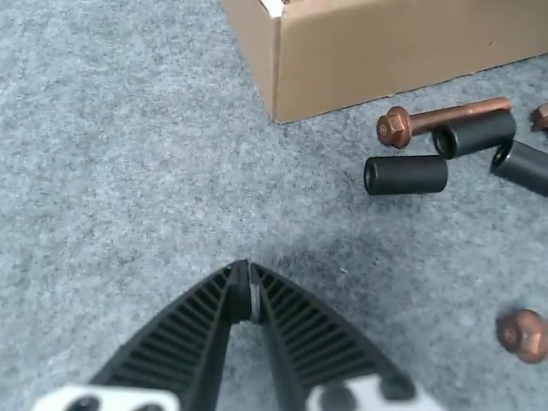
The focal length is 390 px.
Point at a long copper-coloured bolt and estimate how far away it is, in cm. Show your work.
Pixel: (522, 330)
Endpoints: (522, 309), (522, 360)
Size in pixels = 360 − 309 = 51 px
True size ≈ 2.0 cm
Depth = focal length × true size ÷ size in pixels = 390 × 2.0 ÷ 51 = 15.3 cm
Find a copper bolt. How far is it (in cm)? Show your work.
Pixel: (539, 116)
Endpoints: (539, 106), (539, 130)
Size in pixels = 130 − 106 = 24 px
True size ≈ 1.2 cm
Depth = focal length × true size ÷ size in pixels = 390 × 1.2 ÷ 24 = 19.5 cm
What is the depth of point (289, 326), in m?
0.098
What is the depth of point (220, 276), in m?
0.122
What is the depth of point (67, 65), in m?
0.215
